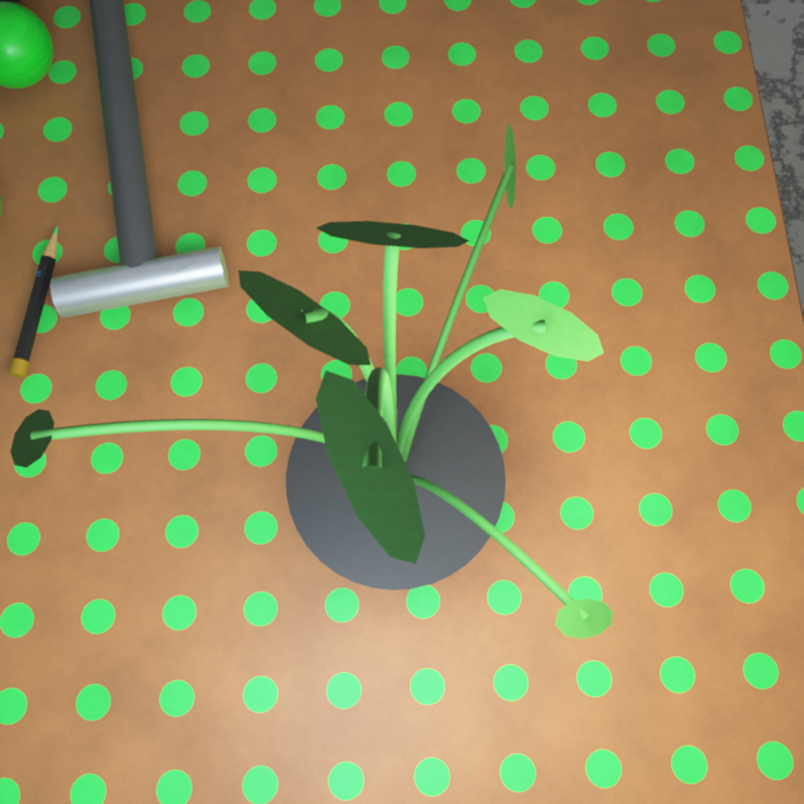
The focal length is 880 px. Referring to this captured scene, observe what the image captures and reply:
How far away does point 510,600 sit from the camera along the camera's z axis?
1.734ft

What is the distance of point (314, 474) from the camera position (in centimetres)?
44.9

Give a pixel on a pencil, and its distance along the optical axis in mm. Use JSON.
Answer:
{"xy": [34, 309], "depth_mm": 577}

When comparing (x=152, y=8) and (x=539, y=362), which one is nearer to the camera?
(x=539, y=362)

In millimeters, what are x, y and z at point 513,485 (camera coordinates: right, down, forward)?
(70, 52, 549)

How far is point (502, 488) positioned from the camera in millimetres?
446

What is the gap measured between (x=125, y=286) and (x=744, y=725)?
46.3cm

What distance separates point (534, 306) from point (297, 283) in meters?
0.36

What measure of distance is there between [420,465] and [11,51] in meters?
0.41

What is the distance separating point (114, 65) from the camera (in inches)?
24.23

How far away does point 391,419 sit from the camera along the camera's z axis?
0.31 metres

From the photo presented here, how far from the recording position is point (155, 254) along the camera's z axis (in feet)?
1.91

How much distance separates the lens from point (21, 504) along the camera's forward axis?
1.802 ft

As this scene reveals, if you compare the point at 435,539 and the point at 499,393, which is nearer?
the point at 435,539

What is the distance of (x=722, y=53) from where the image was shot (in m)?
0.64

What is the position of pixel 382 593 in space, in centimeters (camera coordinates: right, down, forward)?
(-1.2, 11.6, 53.1)

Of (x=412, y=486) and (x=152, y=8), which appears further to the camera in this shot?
(x=152, y=8)

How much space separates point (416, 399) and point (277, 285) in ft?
0.33
